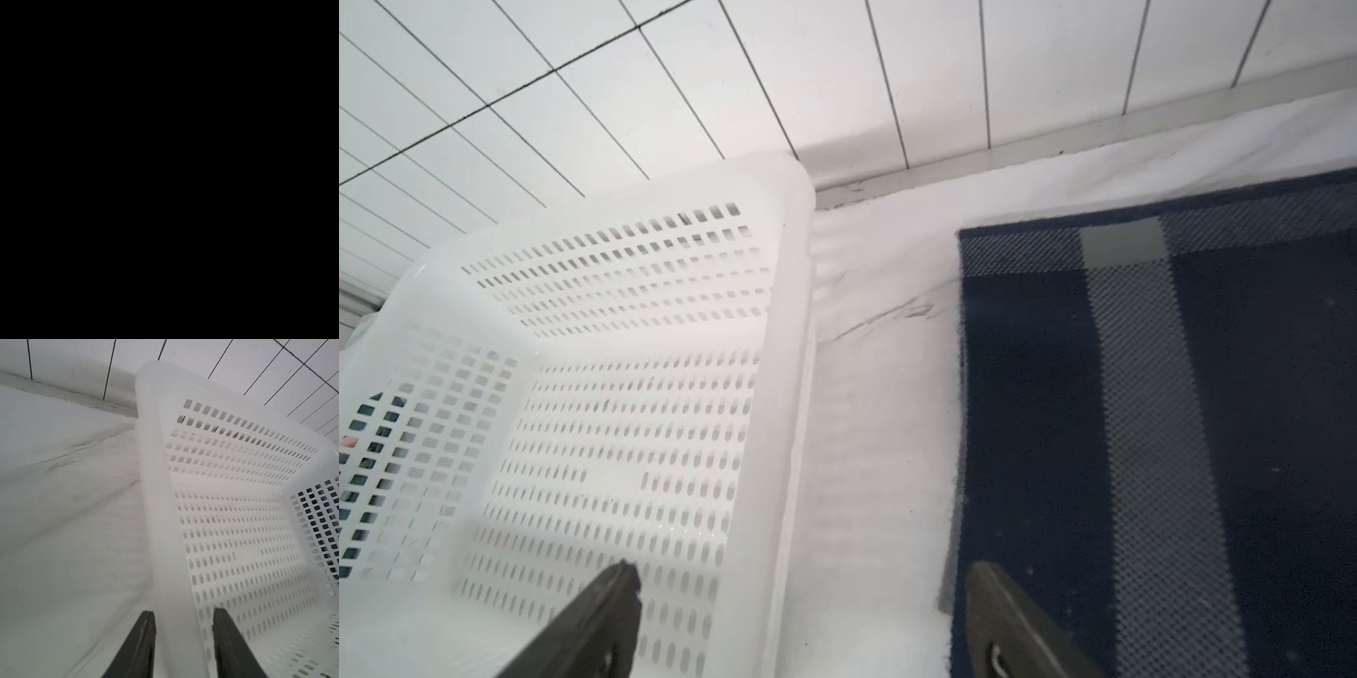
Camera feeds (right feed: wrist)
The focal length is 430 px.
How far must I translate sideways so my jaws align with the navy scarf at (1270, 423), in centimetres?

From here, 16.6 centimetres to the right.

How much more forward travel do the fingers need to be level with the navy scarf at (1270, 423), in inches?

2.6 inches ahead.

